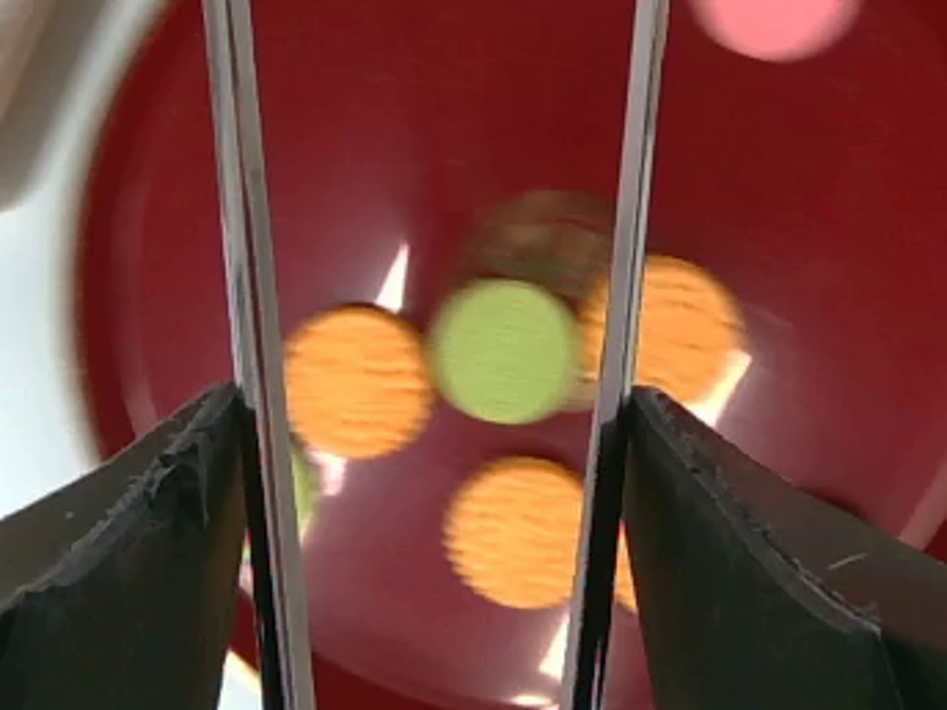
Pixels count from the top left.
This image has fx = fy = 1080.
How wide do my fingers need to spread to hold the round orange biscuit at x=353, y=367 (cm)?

Roughly 4.5 cm.

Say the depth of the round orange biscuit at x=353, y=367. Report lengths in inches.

Maybe 13.2 in.

